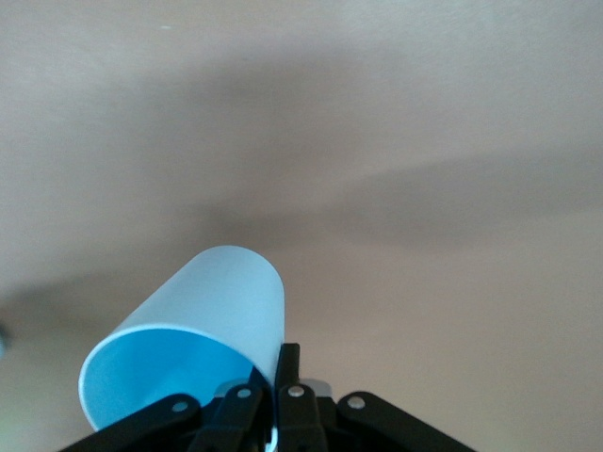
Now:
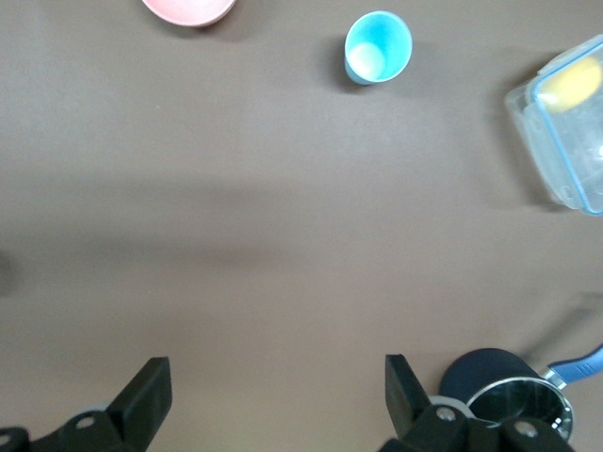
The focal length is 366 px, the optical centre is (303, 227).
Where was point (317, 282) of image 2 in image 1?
[523, 286]
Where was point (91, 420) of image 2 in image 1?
on the gripper
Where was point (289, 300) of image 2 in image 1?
[473, 320]
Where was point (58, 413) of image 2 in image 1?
out of view
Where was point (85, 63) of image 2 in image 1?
out of view
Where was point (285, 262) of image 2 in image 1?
[460, 265]
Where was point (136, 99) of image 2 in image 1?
[117, 33]
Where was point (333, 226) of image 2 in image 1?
[556, 187]
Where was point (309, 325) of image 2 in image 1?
[510, 349]
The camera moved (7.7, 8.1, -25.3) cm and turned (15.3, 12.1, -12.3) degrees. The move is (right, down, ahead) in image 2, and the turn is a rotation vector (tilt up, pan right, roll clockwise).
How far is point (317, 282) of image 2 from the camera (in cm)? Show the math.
In image 1: (523, 286)
Lens distortion: small
With the camera's turn undone = (523, 286) rotated by (-15.3, -12.1, 12.3) degrees = (416, 421)
Parallax in y = 421 - 282 = 139 px
Pixels from centre = 421 - 227 = 194 px
Depth = (focal length · move down - pixels from centre · move ahead) / parallax = (366 · 8.1 - 194 · (-25.3)) / 139 = (2964.6 - (-4908.2)) / 139 = 7872.8 / 139 = 56.6 cm
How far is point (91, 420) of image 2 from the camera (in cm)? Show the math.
In image 1: it moves with the camera, so can't triangulate
Depth ≈ 10.4 cm
